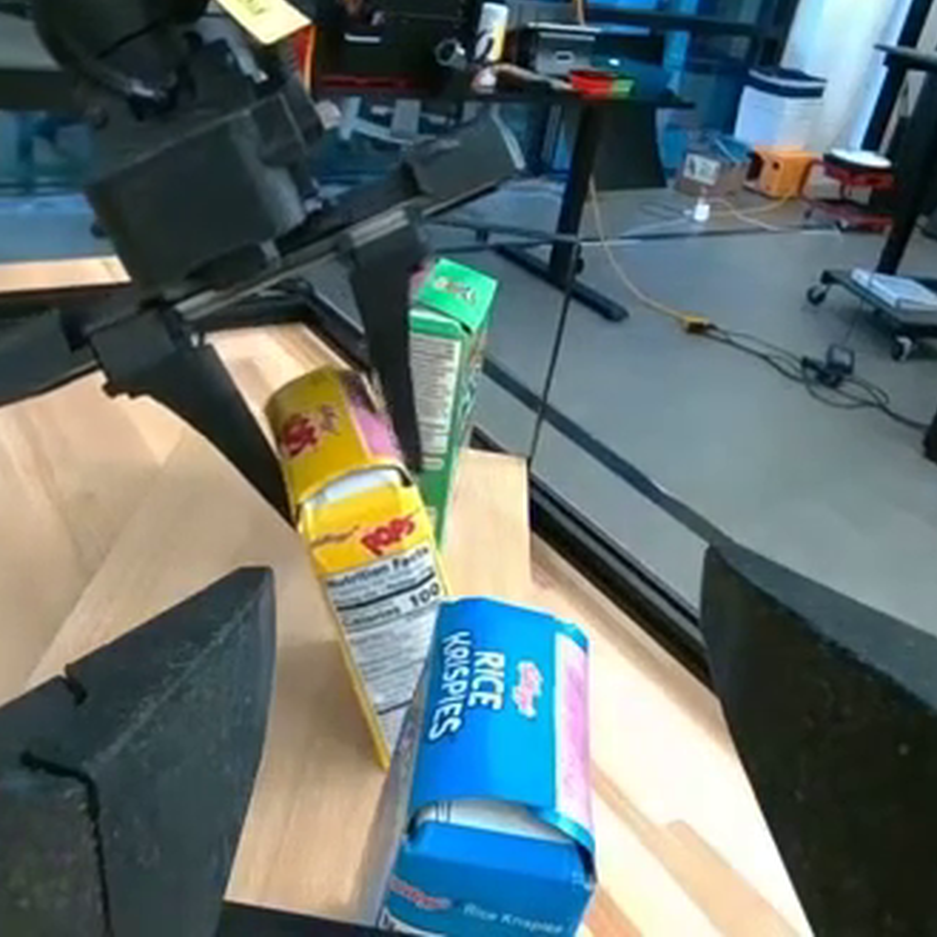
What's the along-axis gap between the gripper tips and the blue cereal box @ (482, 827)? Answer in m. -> 0.04 m
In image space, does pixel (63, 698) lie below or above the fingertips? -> below
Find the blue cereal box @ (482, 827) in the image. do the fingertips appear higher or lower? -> higher
